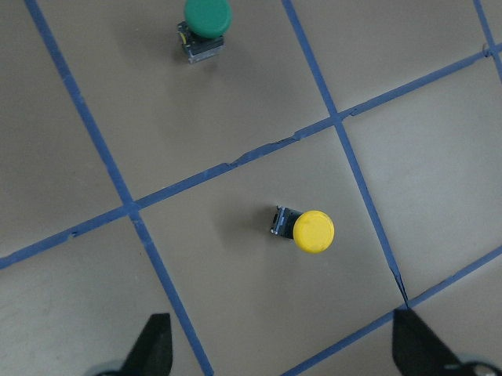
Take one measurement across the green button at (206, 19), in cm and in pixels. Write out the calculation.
Actual size ≈ 3.7 cm
Endpoints: (185, 19), (231, 19)
Size in pixels = 231 − 185 = 46 px
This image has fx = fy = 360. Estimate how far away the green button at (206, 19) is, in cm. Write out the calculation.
Distance = focal length × actual size / size in pixels = 360 × 3.7 / 46 = 29.0 cm
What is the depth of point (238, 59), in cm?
37.9
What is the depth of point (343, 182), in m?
0.412
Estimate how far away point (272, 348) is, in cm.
39.9
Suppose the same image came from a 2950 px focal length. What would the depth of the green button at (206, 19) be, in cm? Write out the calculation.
Distance = focal length × actual size / size in pixels = 2950 × 3.7 / 46 = 237.3 cm
